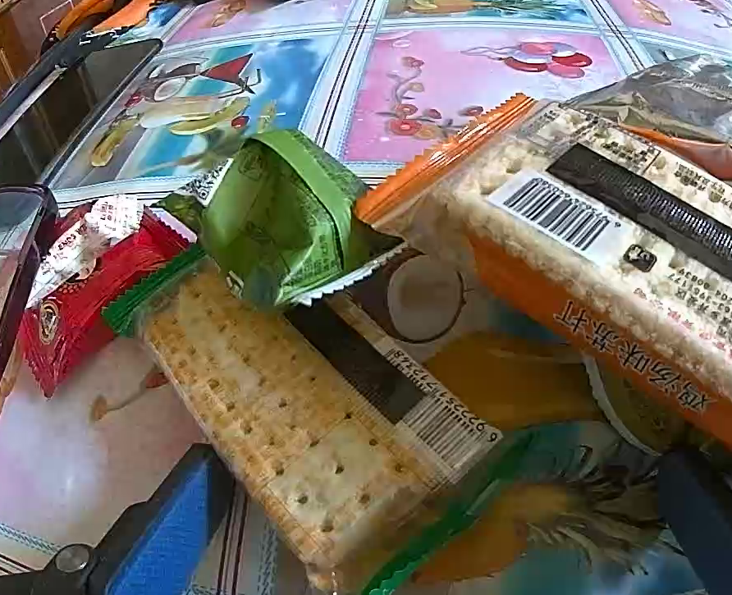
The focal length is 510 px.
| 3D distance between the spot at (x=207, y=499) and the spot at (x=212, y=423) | 17 millimetres. |
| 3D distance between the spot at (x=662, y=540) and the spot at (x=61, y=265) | 193 millimetres. |
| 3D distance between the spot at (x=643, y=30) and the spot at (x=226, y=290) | 283 millimetres. |
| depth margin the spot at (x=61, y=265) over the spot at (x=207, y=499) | 50 millimetres. |
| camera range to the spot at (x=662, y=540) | 92 millimetres. |
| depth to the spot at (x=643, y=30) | 243 millimetres. |
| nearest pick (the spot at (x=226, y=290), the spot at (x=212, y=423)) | The spot at (x=212, y=423). |
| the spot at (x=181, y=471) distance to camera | 98 millimetres. |
